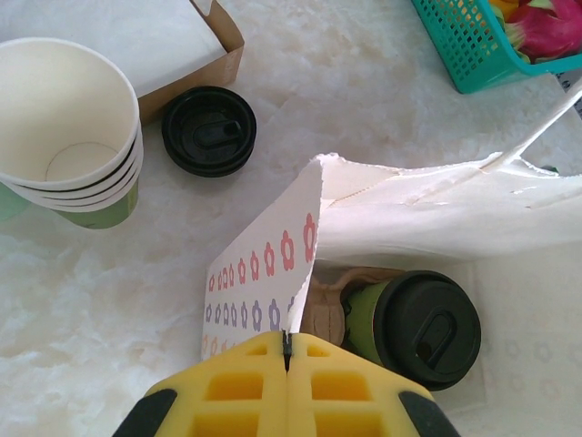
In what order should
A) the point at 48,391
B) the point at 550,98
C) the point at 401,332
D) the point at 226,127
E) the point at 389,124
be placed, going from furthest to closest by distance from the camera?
the point at 550,98 > the point at 389,124 > the point at 226,127 > the point at 48,391 > the point at 401,332

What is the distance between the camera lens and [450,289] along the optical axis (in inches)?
10.48

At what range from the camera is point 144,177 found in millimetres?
350

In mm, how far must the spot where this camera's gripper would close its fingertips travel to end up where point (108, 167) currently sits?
155

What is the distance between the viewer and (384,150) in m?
0.446

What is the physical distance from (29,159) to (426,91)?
1.542 ft

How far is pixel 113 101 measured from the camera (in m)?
0.231

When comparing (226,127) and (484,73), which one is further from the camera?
(484,73)

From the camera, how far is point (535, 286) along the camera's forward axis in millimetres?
242

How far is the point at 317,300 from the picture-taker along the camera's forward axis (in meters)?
0.328

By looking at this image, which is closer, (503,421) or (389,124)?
(503,421)

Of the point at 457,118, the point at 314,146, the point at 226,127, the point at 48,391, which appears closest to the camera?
the point at 48,391

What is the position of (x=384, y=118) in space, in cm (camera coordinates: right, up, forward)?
(12.7, 13.2, 45.8)

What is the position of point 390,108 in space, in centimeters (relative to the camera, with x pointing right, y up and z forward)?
(13.8, 14.7, 46.6)

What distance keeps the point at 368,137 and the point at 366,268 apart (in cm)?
18.9

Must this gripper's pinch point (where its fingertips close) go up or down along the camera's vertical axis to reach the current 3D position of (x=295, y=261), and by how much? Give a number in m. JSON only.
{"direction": "up", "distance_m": 0.021}

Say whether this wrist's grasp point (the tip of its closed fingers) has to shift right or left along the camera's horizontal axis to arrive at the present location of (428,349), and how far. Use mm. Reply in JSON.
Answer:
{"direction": "right", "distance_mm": 102}

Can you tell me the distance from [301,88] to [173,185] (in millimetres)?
196

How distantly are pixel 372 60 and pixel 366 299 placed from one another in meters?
0.340

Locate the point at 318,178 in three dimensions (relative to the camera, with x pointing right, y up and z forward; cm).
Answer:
(1.0, 1.2, 10.5)

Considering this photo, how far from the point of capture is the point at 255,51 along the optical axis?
42.7cm

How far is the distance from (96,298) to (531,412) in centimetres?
34.3

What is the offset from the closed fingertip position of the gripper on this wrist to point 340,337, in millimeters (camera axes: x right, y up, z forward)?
(49, -69, 224)

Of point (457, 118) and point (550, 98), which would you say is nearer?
point (457, 118)

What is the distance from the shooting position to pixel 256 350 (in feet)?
0.268

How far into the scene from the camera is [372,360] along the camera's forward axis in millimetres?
272

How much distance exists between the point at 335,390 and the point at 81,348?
11.74 inches
